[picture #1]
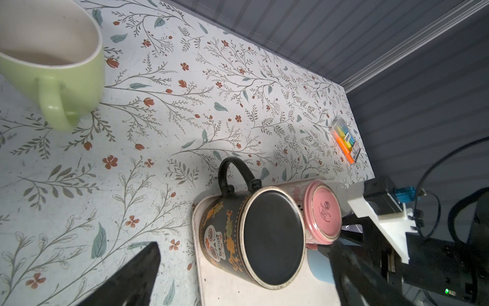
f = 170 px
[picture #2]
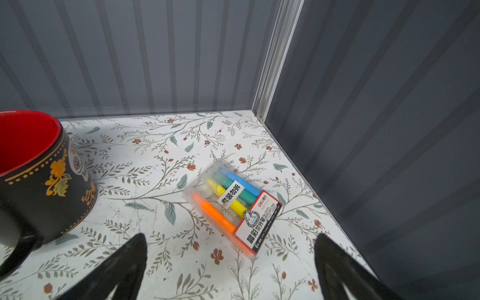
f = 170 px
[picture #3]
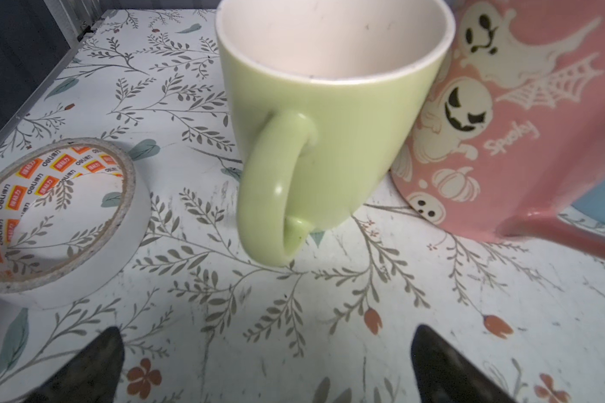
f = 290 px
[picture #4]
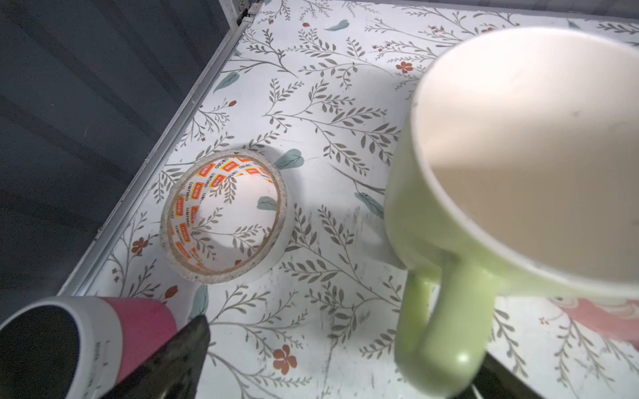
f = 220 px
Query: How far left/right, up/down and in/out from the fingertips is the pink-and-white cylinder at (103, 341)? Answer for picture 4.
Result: Left 0.100 metres, down 0.014 metres, forward 0.005 metres.
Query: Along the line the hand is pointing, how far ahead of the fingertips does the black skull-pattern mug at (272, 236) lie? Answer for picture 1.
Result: 0.074 metres.
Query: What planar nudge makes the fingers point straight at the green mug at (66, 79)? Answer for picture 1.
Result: Left 0.160 metres, up 0.074 metres.
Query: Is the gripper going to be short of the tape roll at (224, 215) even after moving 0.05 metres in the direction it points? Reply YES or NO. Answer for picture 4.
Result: YES.
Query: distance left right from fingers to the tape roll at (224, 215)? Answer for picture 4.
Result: Left 0.073 metres.
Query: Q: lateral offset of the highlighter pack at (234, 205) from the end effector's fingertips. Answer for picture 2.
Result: Right 0.007 metres.
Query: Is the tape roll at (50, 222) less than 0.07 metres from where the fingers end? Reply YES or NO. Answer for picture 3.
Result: NO.
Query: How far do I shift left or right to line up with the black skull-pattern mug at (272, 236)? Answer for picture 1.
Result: Right 0.034 metres.
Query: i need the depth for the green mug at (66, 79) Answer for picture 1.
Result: 0.155 metres.
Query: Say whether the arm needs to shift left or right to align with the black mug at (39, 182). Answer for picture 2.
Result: Left.
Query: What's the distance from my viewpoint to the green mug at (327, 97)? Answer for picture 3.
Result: 0.080 metres.
